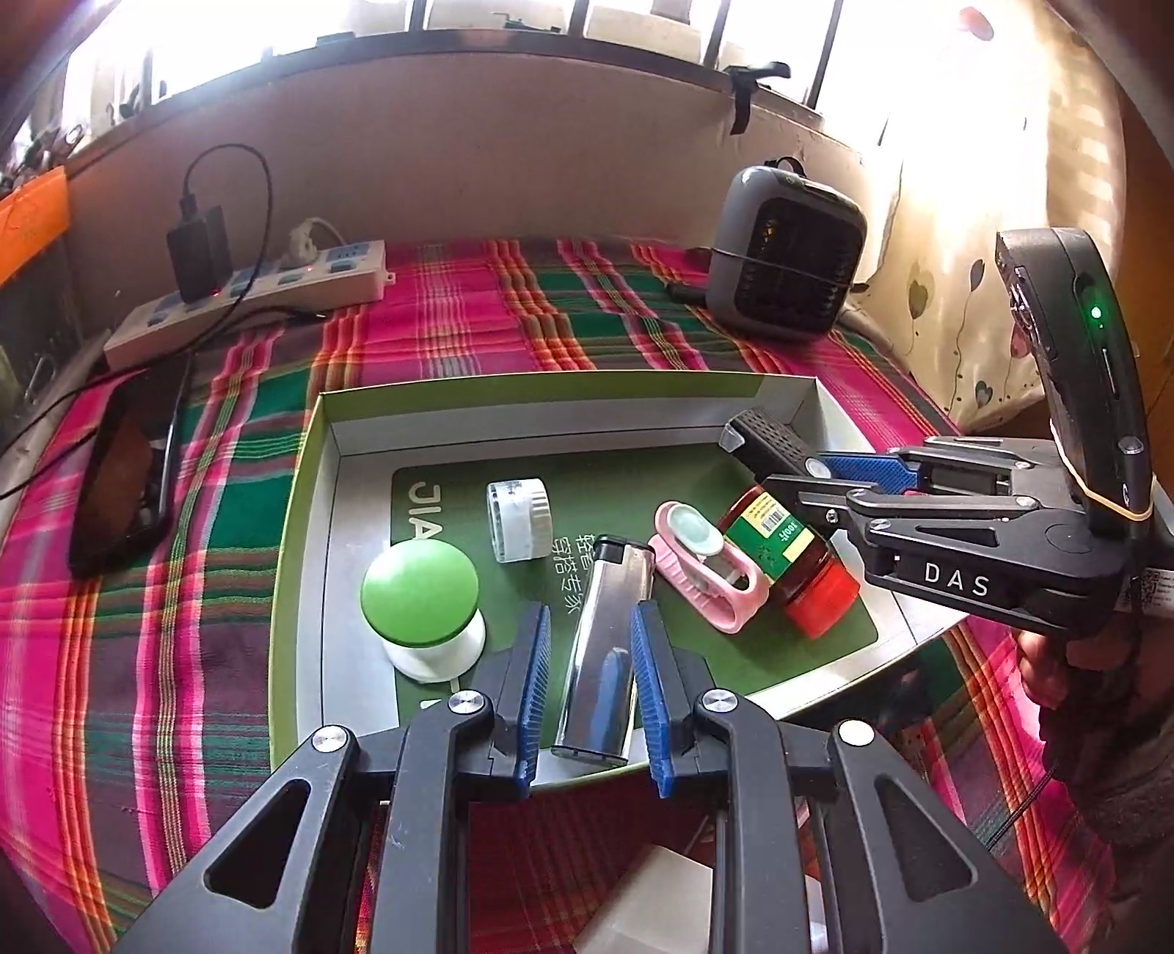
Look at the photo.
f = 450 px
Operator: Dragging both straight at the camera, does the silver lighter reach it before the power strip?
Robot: yes
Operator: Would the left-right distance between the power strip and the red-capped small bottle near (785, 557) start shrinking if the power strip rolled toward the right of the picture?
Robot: yes
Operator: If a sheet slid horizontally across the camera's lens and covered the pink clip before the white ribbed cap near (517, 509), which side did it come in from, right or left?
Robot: right
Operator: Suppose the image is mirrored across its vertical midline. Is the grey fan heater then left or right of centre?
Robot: left
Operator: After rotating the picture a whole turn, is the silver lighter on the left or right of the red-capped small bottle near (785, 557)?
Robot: left
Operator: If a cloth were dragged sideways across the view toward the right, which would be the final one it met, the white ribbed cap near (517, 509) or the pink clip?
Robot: the pink clip
